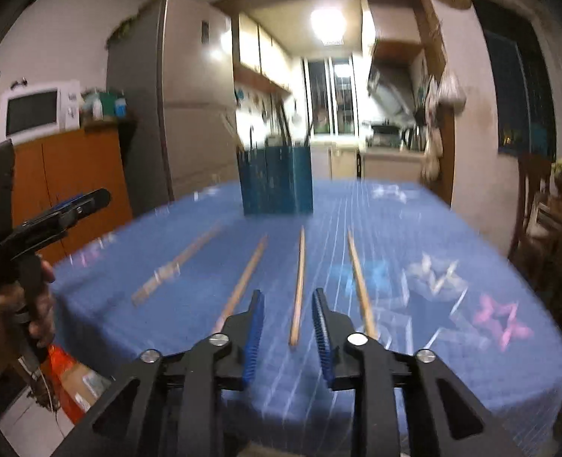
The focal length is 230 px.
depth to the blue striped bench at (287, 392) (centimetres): 11.9
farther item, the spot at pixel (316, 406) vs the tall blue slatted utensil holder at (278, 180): tall blue slatted utensil holder at (278, 180)
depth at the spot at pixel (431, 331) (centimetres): 14.3
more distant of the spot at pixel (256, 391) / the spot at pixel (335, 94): spot at pixel (335, 94)
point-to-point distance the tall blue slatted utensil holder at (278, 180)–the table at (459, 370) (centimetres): 39.4
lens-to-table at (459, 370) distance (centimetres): 10.1
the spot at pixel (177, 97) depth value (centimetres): 84.2
